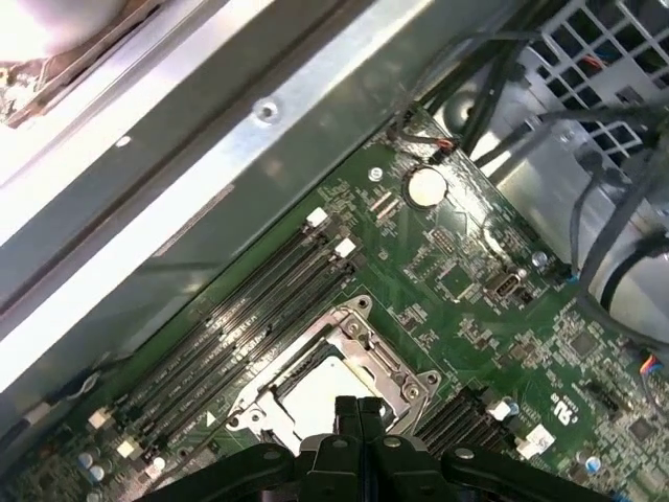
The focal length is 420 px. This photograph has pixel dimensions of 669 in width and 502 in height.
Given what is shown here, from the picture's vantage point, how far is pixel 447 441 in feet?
0.72

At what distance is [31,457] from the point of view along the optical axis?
21.9 cm

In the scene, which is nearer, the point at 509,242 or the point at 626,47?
the point at 626,47

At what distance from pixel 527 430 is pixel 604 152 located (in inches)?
6.38

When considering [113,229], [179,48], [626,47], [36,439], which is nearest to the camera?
[113,229]

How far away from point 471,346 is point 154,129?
0.20 metres

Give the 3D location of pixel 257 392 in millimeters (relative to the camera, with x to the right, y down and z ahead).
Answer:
(-40, 73, 220)

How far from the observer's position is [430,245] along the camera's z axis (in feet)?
0.74

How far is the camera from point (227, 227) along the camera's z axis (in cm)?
15.3

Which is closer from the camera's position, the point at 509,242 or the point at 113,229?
the point at 113,229

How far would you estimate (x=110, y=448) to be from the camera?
0.721ft

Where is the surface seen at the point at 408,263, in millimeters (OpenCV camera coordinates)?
(41, 4, 224)

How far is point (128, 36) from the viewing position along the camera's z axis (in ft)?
0.79

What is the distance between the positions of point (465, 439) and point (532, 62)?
0.21 meters

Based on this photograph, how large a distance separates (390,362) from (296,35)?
17.8 cm

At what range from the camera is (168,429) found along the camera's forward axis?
0.22m

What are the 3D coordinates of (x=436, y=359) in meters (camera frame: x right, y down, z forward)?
(0.057, 0.056, 0.225)

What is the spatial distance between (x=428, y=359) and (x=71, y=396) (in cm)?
17.8

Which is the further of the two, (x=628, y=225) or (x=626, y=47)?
(x=628, y=225)

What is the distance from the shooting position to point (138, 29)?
0.788 ft

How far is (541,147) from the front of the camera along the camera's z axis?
0.789 ft

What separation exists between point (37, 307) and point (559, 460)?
258mm

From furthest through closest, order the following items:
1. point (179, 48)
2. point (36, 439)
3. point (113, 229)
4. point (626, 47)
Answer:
1. point (179, 48)
2. point (36, 439)
3. point (626, 47)
4. point (113, 229)
